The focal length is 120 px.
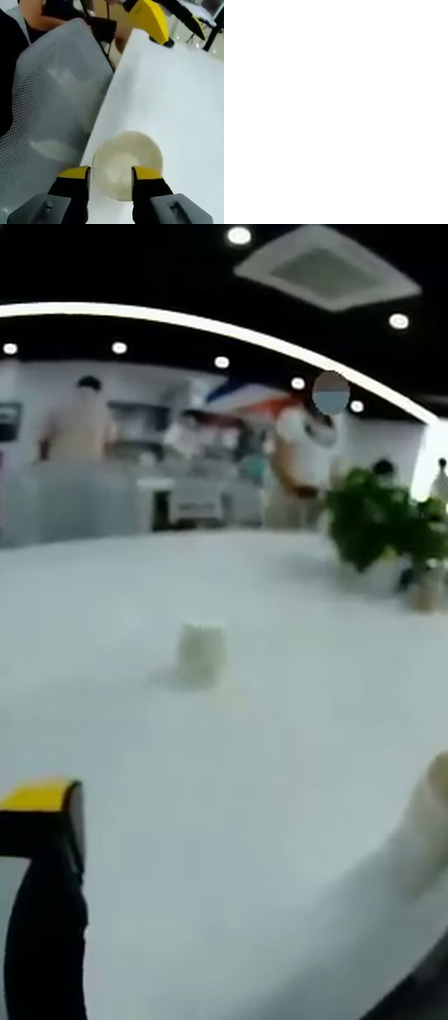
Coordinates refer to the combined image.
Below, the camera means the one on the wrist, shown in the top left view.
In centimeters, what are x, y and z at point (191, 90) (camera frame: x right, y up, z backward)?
(21.7, 6.0, -28.4)

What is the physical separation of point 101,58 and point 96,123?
0.490ft

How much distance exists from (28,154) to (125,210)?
193 millimetres

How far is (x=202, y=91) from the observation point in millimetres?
283

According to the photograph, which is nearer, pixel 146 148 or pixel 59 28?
pixel 146 148

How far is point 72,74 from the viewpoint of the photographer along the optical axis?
218 mm

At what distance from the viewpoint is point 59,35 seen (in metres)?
0.175

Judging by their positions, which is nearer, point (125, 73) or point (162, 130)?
point (162, 130)

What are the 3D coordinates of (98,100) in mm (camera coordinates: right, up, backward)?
(-31, 26, -281)

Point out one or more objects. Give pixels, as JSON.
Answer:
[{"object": "grey mesh-backed chair", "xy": [33, 122]}]

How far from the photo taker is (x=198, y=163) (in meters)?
0.200

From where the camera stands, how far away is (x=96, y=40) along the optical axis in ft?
0.797

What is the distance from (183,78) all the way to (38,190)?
17.13 inches

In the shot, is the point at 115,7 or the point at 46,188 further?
the point at 115,7

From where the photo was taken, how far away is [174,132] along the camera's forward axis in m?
0.233

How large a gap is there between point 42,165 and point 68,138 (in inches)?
2.92

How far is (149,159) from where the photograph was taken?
126 millimetres

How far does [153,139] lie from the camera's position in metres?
0.229
